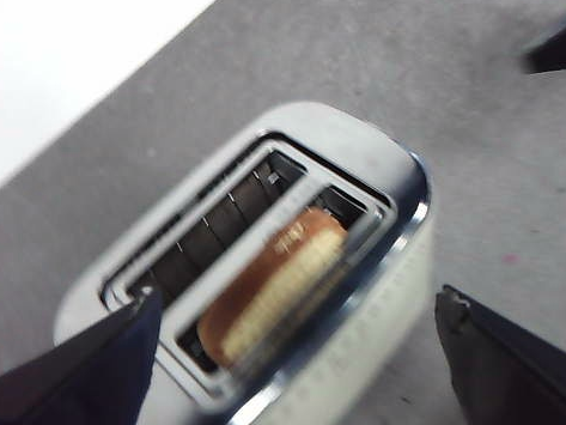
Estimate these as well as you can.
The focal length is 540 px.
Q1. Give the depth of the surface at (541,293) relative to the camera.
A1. 47.4 centimetres

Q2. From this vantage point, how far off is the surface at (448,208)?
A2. 53.5 centimetres

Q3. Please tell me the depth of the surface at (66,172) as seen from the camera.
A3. 66.3 centimetres

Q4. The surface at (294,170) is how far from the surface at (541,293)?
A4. 25.7 centimetres

